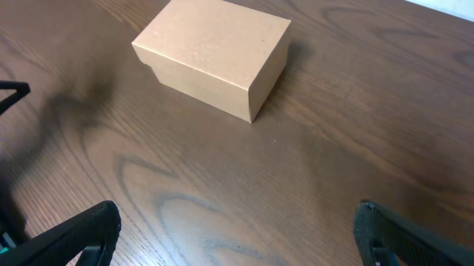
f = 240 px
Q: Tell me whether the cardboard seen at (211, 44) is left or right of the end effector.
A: left
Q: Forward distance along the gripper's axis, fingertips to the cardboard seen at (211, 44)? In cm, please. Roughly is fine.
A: 28 centimetres
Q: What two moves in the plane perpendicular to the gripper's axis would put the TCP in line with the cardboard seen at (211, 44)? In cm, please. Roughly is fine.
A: left 3 centimetres / up 4 centimetres
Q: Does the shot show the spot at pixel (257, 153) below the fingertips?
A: no
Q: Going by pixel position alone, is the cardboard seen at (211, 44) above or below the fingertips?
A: above
